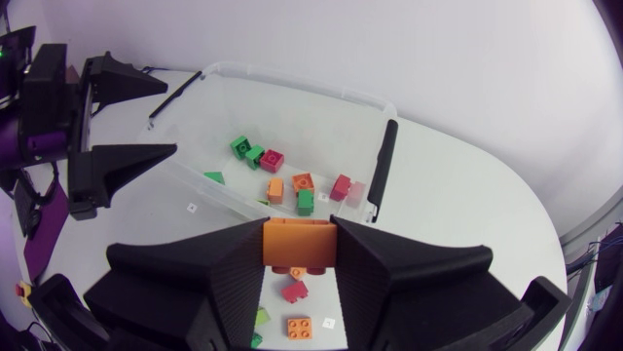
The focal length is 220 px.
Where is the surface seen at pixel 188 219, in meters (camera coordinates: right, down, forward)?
(-0.199, 0.097, 0.342)

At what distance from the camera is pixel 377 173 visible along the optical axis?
0.604 ft

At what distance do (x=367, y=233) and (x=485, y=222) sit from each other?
0.445 metres

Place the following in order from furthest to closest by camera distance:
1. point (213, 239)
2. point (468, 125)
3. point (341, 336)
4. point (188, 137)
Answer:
point (468, 125), point (188, 137), point (341, 336), point (213, 239)

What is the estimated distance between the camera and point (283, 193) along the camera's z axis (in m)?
0.368

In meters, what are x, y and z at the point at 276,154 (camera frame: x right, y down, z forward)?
(-0.046, -0.018, 0.394)

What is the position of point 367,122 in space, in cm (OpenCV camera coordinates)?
(8.4, -5.5, 27.6)

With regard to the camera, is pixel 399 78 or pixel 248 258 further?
pixel 399 78

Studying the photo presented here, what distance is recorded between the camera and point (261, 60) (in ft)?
1.735

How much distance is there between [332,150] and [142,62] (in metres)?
0.893

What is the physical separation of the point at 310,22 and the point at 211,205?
41.6 cm

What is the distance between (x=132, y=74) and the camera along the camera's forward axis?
0.495 ft

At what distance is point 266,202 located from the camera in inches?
13.80

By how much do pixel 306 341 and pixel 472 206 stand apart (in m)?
0.396

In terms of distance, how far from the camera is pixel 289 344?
23.3 centimetres

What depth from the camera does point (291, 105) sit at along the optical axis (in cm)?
31.1

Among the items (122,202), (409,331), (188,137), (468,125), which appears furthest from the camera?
(468,125)

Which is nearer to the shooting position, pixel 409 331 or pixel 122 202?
pixel 409 331

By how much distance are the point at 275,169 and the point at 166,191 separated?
0.223 metres

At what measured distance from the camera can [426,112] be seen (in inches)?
18.37

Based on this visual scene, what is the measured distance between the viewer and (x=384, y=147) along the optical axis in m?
0.200

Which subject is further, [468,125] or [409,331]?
[468,125]

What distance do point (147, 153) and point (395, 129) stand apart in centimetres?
23.2
